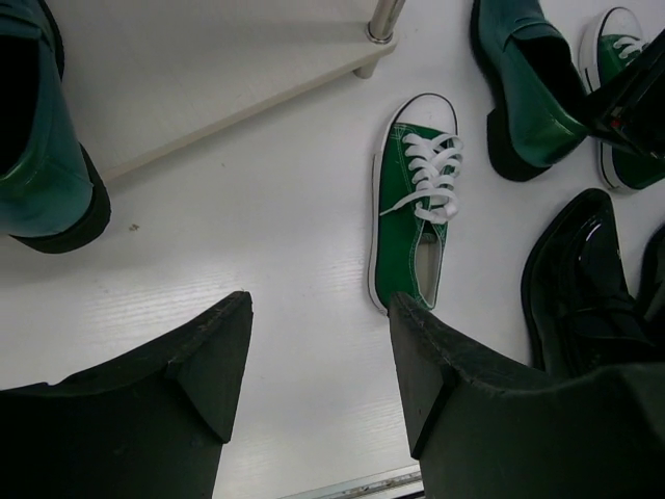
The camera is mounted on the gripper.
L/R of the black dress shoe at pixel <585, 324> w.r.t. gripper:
Right.
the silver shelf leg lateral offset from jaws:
0.053 metres right.
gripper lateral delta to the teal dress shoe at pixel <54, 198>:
0.179 metres left.
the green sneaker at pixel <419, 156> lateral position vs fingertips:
0.094 metres right.
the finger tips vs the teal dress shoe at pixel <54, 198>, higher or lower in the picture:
Lower.
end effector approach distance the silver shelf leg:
0.361 metres.
